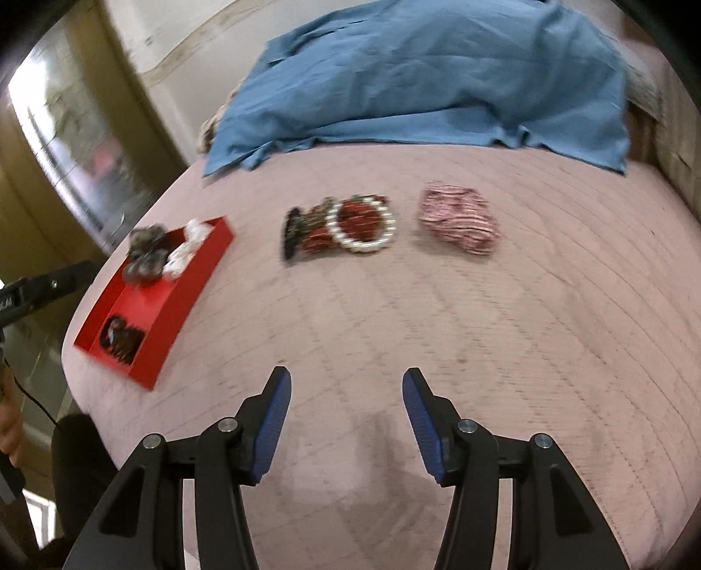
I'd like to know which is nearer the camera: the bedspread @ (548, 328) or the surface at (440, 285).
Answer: The nearer one is the bedspread @ (548, 328).
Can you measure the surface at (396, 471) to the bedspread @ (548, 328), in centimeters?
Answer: Roughly 14.7 centimeters.
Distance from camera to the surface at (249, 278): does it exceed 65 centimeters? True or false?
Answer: false
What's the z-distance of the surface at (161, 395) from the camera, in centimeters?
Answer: It's 20.7 centimeters away.
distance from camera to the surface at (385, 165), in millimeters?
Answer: I'd say 360 millimeters.
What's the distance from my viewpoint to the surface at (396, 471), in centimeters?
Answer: It's roughly 13.3 centimeters from the lens.
